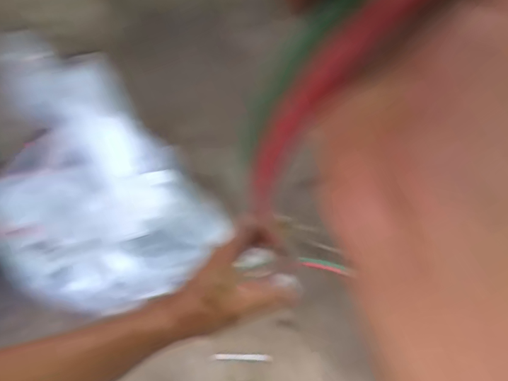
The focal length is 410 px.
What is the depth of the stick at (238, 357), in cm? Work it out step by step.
Edge pixels: (211, 356), (272, 358)
Physical span: about 19.2 cm
Span in pixels = sqrt((272 - 211)^2 + (358 - 356)^2) = 61 px
Depth = focal length * physical span / span in pixels = 410 * 19.2 / 61 = 129.0 cm
